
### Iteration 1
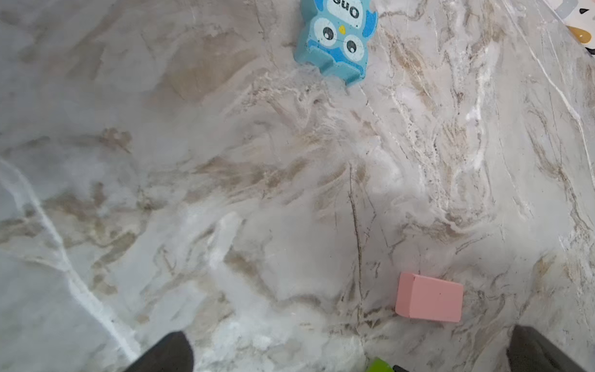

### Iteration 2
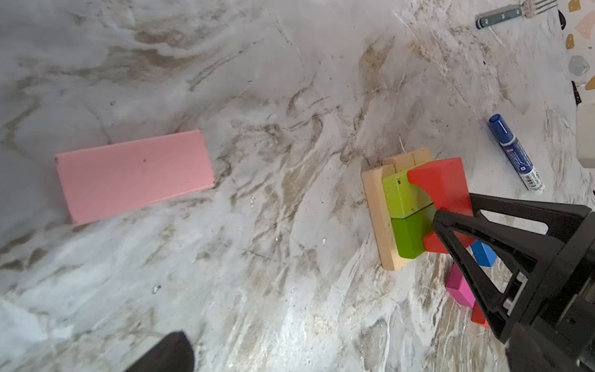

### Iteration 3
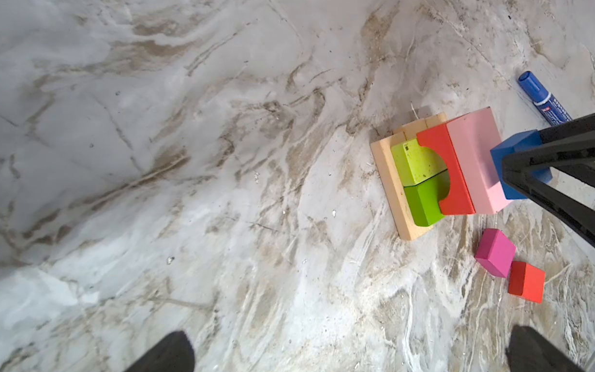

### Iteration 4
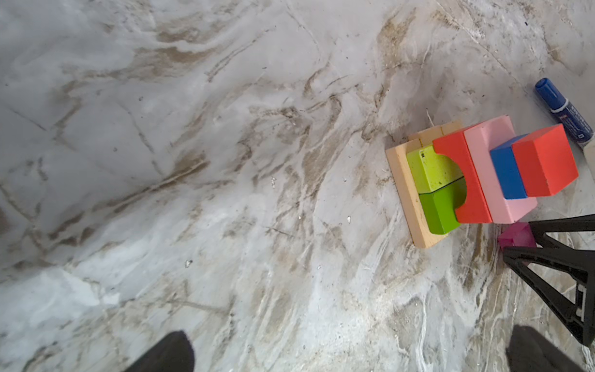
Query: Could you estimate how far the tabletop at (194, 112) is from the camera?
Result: Close to 0.207 metres.
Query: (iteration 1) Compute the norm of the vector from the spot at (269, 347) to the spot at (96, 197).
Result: Estimated: 0.120 metres.
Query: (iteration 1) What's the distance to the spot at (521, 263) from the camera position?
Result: The spot at (521, 263) sits about 0.323 metres away.
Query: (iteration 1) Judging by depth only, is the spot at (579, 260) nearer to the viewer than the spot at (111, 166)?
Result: Nope
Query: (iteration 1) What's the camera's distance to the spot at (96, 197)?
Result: Around 0.176 metres.
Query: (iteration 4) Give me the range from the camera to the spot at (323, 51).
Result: Estimated at 0.236 metres.
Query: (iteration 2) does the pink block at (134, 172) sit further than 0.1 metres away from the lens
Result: Yep
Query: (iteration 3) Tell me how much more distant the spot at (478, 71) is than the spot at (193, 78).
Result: Around 0.089 metres deeper.
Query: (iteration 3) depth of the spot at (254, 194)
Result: Looks like 0.217 metres.
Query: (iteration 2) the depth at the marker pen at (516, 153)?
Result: Estimated at 0.356 metres.
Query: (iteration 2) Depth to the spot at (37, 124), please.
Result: I'd say 0.167 metres.
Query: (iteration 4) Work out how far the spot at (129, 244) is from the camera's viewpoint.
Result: Estimated at 0.193 metres.
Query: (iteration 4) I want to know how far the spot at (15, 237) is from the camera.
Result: It's roughly 0.180 metres from the lens.
